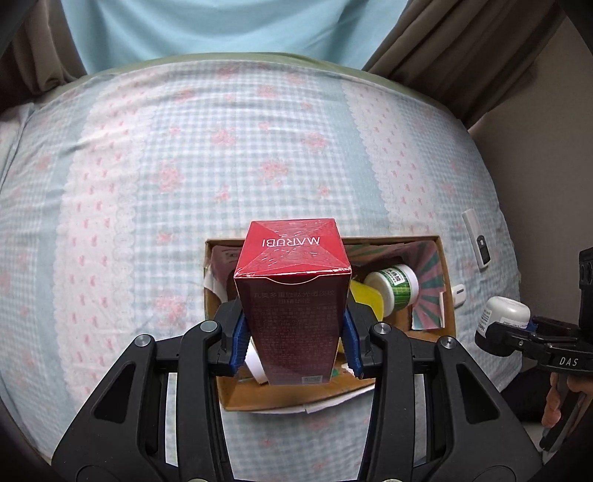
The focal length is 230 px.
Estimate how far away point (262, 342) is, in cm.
9.9
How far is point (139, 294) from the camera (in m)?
0.249
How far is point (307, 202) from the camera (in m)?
0.364
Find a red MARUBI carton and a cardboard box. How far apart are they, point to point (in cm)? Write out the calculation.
Red MARUBI carton: at (293, 271), depth ≈ 8.0 cm
Cardboard box: at (239, 392), depth ≈ 19.5 cm
Offset across the image ≈ 17.5 cm
Depth offset = 19.5 - 8.0 = 11.5 cm
Total distance = sqrt(offset across the image^2 + depth offset^2) = sqrt(17.5^2 + 11.5^2) = 20.9 cm
